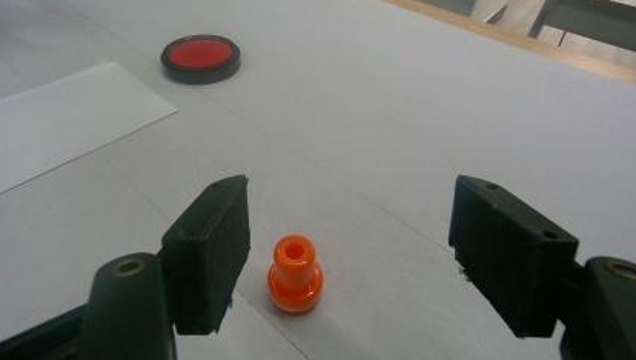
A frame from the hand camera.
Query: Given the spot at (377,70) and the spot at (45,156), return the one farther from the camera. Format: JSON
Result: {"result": "spot at (377,70)"}
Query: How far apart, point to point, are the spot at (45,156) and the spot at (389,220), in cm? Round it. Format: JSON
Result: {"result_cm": 23}
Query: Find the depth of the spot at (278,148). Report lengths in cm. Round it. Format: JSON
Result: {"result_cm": 24}
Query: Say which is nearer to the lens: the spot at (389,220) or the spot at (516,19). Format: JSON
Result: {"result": "spot at (389,220)"}
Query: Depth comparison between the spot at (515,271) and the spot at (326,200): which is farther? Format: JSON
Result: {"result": "spot at (326,200)"}
